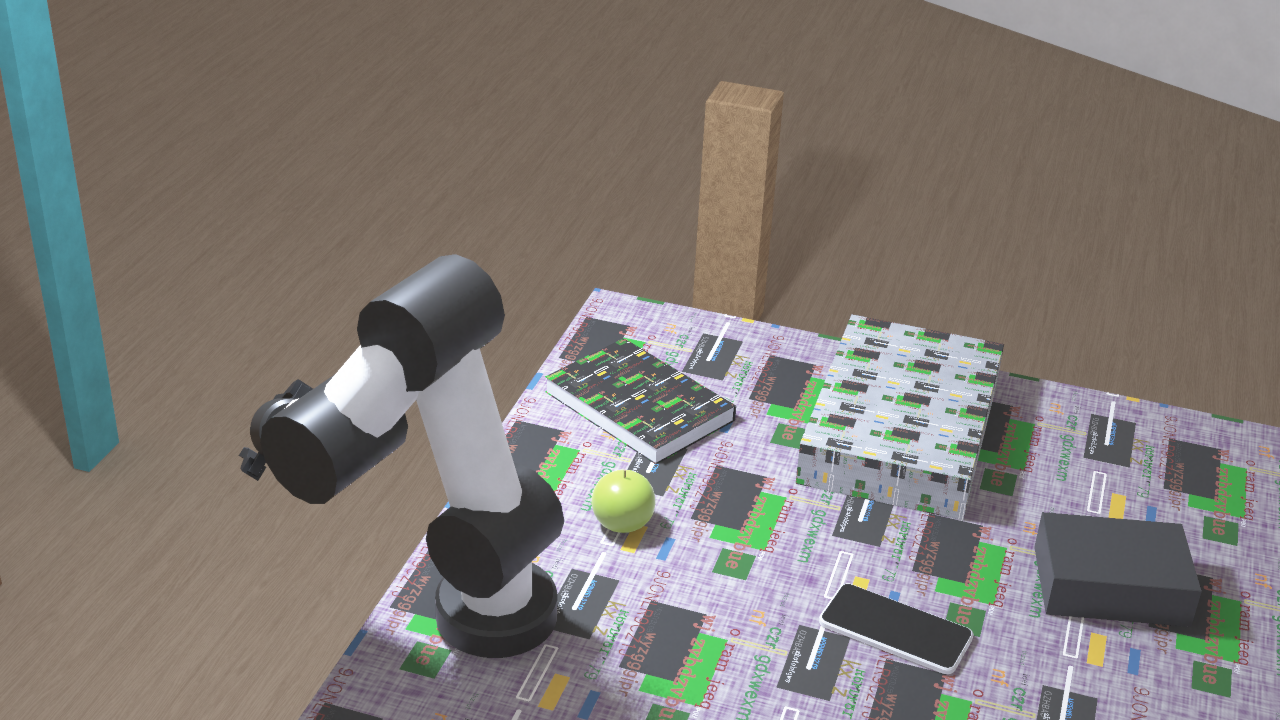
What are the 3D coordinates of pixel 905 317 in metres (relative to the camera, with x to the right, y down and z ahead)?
(0.534, -0.085, 3.391)

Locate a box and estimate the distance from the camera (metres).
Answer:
(901, 417), 1.885 metres

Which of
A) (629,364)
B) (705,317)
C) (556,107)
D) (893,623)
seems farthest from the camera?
(556,107)

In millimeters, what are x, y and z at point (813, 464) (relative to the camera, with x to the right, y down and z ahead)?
(190, 114, 1847)

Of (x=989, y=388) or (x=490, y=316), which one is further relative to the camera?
(x=989, y=388)

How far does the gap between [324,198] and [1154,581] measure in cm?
243.3

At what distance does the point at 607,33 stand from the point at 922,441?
289.1 centimetres

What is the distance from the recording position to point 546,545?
1613 mm

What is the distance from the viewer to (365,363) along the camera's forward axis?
1501mm

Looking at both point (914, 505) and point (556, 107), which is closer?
point (914, 505)

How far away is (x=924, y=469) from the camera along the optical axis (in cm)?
180.6

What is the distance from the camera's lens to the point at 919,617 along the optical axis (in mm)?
1682

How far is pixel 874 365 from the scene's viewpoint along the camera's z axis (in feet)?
6.46

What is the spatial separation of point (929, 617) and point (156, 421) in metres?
1.75

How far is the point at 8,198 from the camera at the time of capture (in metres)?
3.66

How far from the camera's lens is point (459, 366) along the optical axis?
4.943ft

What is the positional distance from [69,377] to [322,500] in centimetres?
140.8

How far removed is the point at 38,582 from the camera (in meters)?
2.64
